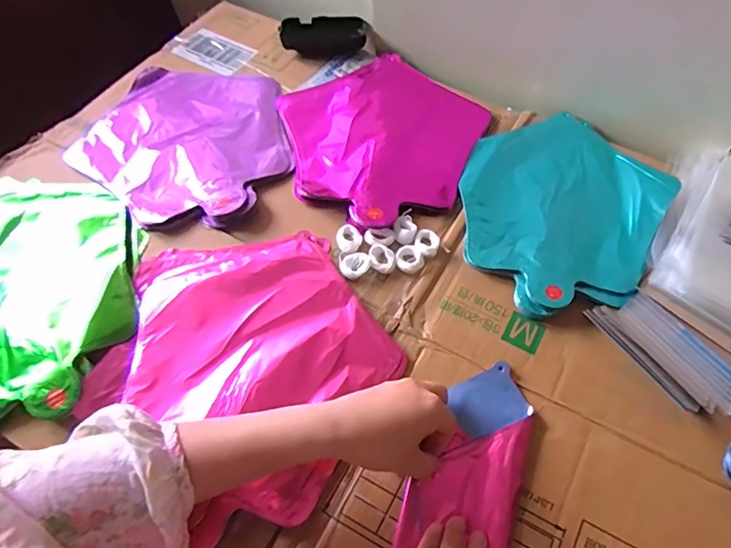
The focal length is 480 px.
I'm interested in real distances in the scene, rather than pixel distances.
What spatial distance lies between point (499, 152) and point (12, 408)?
1.742 feet

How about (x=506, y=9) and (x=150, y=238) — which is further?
(x=506, y=9)

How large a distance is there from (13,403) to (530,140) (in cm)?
57.5

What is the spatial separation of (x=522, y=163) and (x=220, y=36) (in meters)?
0.472

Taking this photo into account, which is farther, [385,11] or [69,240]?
[385,11]

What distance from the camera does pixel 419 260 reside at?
0.474 m

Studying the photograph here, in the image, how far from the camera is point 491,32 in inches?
24.28

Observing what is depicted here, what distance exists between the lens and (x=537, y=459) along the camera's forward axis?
375mm

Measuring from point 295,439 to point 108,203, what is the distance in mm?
381

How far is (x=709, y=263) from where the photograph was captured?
1.382 feet

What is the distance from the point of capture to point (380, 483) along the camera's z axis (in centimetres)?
38.0

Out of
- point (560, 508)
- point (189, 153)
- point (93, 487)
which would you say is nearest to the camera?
point (93, 487)

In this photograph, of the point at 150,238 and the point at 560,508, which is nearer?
the point at 560,508

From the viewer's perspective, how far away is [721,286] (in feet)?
1.349

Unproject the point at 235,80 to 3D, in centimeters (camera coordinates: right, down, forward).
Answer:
(-16.3, -24.9, 64.0)

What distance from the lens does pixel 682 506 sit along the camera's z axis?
34.7 centimetres

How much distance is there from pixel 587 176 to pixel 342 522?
1.400ft

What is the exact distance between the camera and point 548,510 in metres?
0.356

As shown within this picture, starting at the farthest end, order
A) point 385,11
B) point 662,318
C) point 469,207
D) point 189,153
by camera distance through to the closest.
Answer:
point 385,11
point 189,153
point 469,207
point 662,318

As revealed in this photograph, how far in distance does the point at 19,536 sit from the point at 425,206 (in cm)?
40.9

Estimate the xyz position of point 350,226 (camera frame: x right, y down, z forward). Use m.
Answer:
(-0.013, -0.048, 0.491)

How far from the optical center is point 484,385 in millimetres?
403

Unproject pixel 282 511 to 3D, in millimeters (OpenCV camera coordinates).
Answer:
(-63, 185, 372)
